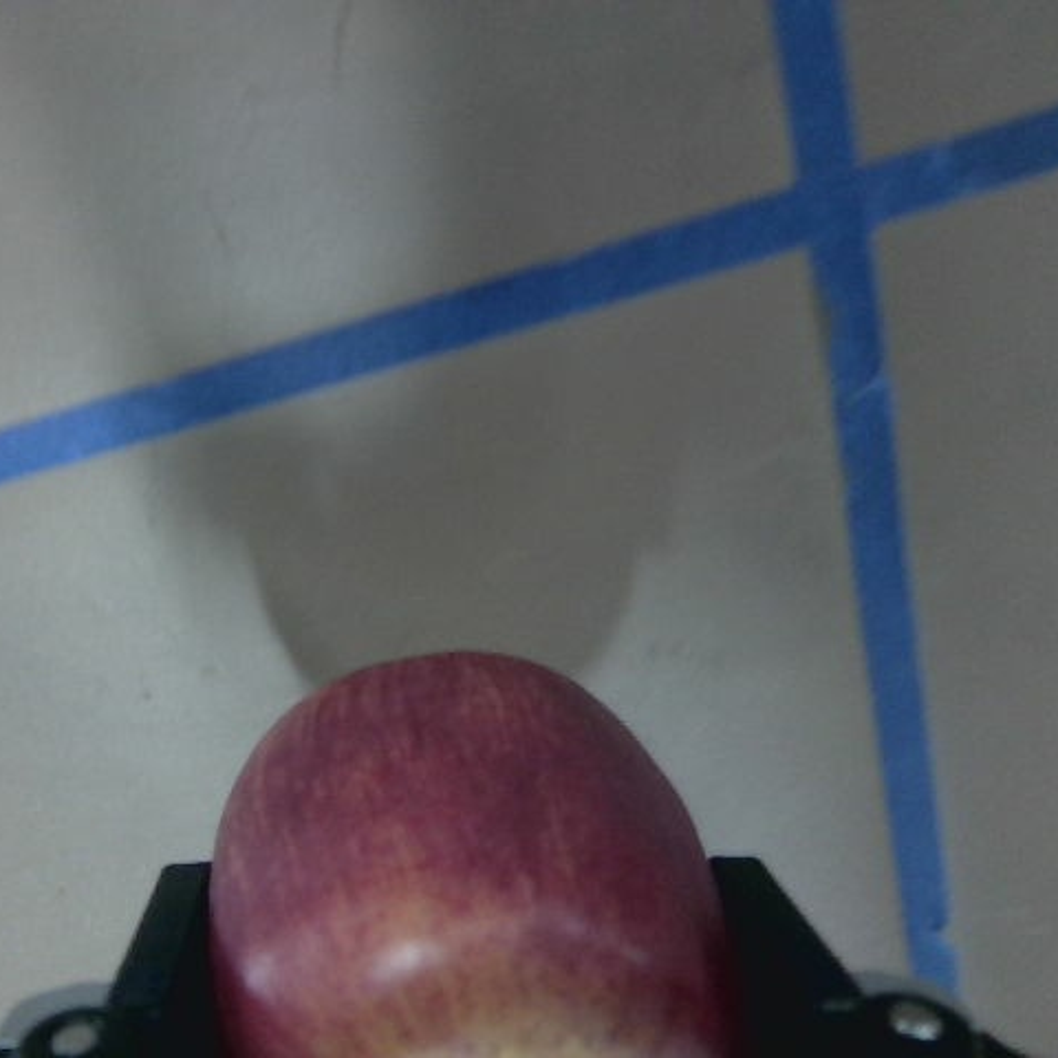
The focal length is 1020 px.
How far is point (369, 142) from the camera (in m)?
0.170
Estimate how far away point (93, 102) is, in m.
0.170
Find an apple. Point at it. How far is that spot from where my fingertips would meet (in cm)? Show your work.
Where the fingertips would meet: at (457, 899), depth ≈ 16.0 cm
Apple: at (457, 865), depth ≈ 11.8 cm
Ahead = object depth − fingertip depth = 11.8 − 16.0 = -4.2 cm
Right of the fingertips ≈ -0.3 cm
Down from the fingertips ≈ -1.9 cm
Total distance = √(ahead² + right² + down²) = √((-4.2)² + (-0.3)² + (-1.9)²) = 4.6 cm
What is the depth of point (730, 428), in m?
0.184
